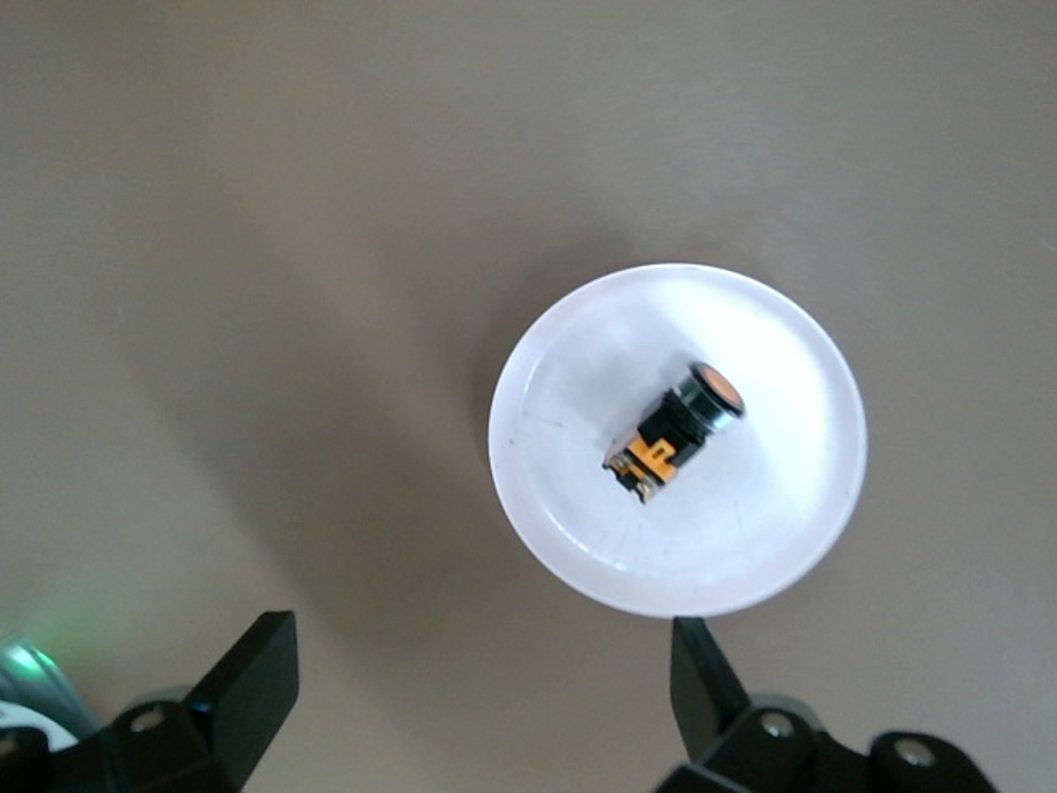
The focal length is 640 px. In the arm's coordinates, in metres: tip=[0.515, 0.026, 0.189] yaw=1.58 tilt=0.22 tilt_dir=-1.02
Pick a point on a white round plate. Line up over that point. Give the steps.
White round plate: pixel (757, 508)
Spot straight below the gripper: (574, 432)
Error right in the picture: about 0.096 m
Error up in the picture: about -0.038 m
Picture right, in the arm's axes = (cos(yaw), sin(yaw)) = (cos(1.58), sin(1.58)) = (-0.009, 1.000)
Picture up, in the arm's axes = (-sin(yaw), cos(yaw)) = (-1.000, -0.009)
Move = error right * picture right + error up * picture up = 0.096 * (-0.009, 1.000) + (-0.038) * (-1.000, -0.009) = (0.037, 0.096) m
New position = tip + move = (0.515, 0.026) + (0.037, 0.096) = (0.552, 0.122) m
Length of the move = sqrt(0.037^2 + 0.096^2) = 0.103 m
Already lined up (within 0.02 m)? 0.103 >= 0.02, so no
